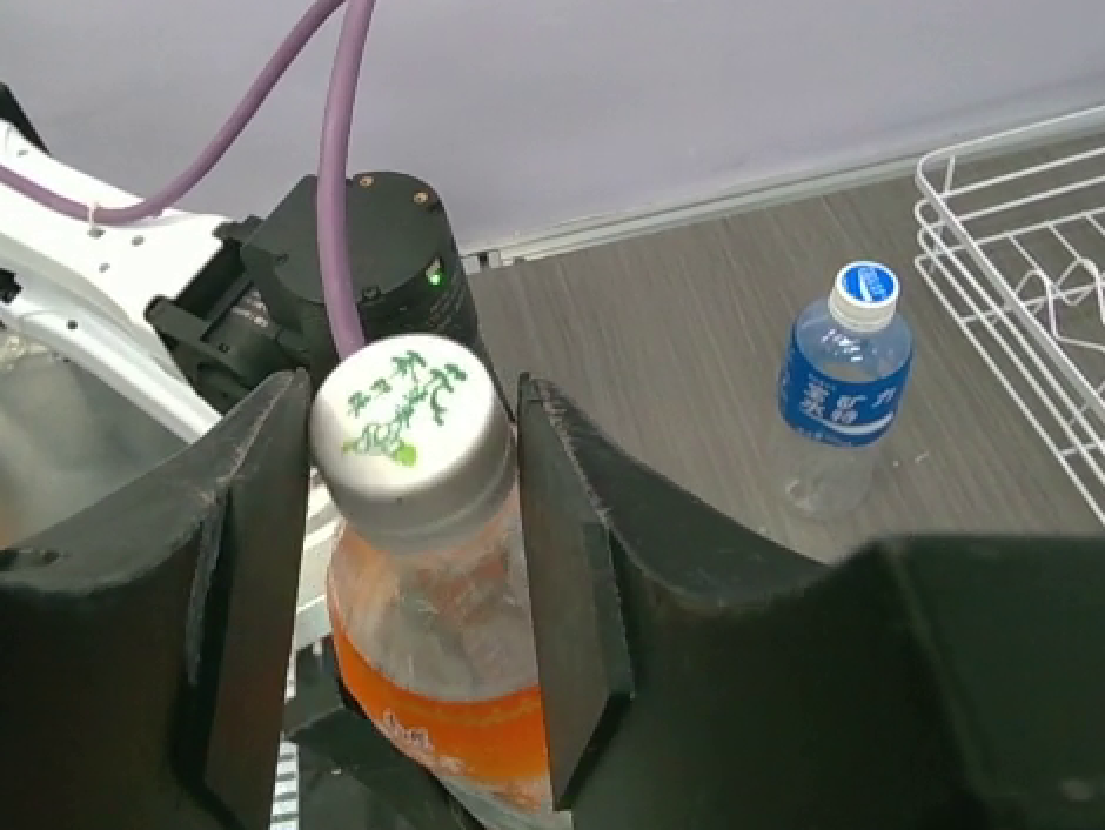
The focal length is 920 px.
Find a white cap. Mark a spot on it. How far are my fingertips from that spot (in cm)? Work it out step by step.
Where the fingertips would meet: pixel (414, 397), depth ≈ 14.9 cm
White cap: pixel (410, 426), depth ≈ 13.7 cm
Forward = object depth - fingertip depth = 13.7 - 14.9 = -1.2 cm
Right of the fingertips ≈ 0.0 cm
Down from the fingertips ≈ 0.3 cm
Distance = √(forward² + right² + down²) = √((-1.2)² + 0.0² + 0.3²) = 1.2 cm
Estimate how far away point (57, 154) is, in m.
0.727
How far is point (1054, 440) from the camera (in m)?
0.593
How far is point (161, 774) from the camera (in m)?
0.068
